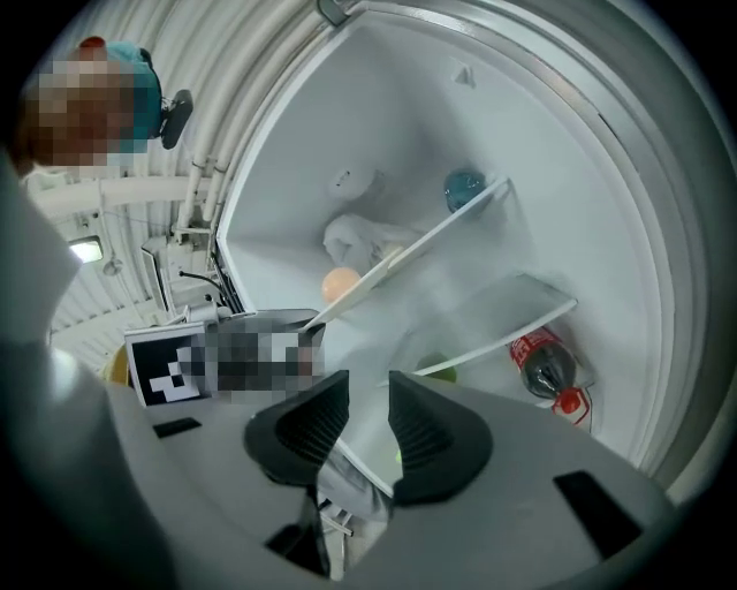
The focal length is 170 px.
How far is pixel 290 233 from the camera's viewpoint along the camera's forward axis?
0.382 m

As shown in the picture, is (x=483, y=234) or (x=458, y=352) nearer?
(x=483, y=234)

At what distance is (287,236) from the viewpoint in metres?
0.382

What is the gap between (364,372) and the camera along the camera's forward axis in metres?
0.367

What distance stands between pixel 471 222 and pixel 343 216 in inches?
13.62

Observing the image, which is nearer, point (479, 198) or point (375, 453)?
point (479, 198)

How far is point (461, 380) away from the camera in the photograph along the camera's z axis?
47.6 centimetres

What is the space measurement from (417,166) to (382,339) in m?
0.475

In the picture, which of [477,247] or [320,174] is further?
[477,247]

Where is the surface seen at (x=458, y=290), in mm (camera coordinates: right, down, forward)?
(272, 1, 490)

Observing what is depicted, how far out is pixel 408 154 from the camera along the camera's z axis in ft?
1.119

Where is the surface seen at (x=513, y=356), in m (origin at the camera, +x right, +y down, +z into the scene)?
(0.301, 0.137, 0.289)

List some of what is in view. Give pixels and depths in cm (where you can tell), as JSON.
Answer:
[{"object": "tilted plate", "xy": [488, 326], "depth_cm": 45.7}, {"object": "red-capped cola bottle", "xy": [547, 370]}, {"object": "egg", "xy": [342, 282], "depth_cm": 19.0}]

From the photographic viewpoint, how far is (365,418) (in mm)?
304

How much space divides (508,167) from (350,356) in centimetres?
42.6

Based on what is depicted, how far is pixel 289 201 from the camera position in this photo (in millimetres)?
298

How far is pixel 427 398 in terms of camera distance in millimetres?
71

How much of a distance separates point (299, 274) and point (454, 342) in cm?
50.8
